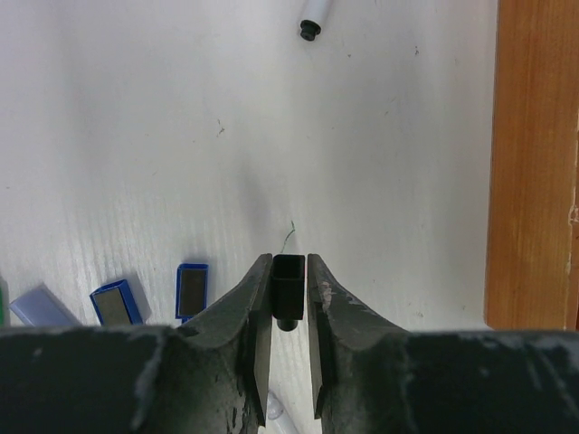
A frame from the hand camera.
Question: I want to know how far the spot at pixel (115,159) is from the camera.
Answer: Roughly 15.2 centimeters.

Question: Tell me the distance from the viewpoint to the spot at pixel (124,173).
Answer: Roughly 15.3 centimeters.

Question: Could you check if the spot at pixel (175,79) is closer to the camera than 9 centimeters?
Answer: No.

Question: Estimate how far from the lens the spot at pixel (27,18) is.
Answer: I'd say 14.2 centimeters.

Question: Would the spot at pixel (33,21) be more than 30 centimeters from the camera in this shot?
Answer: No.

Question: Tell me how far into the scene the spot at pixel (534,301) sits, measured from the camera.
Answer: Roughly 16.3 centimeters.

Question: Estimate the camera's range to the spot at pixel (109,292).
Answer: 14.7 centimeters.

